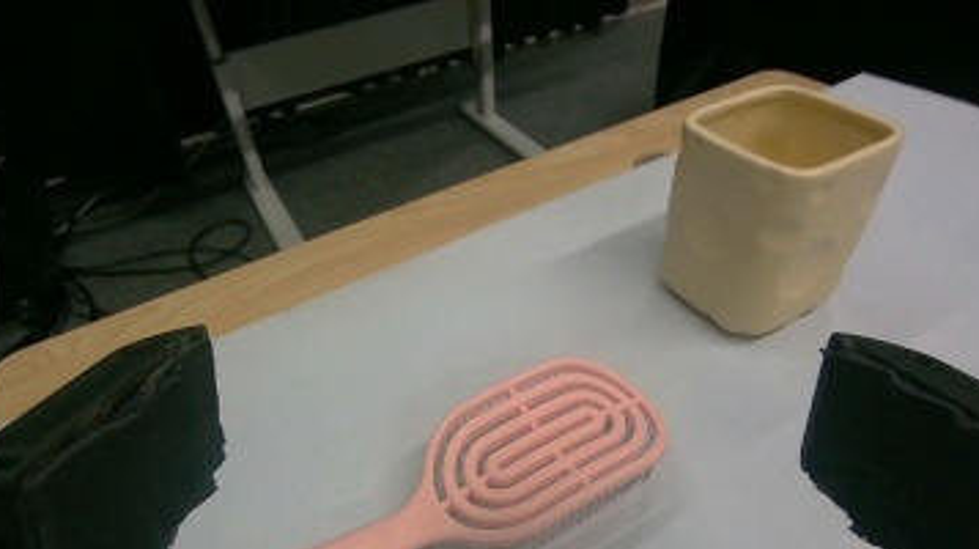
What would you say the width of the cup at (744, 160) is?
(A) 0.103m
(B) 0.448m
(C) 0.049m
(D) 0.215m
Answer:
A
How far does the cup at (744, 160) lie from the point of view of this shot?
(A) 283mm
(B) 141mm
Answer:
A
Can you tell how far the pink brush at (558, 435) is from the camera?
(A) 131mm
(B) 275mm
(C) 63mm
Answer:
B
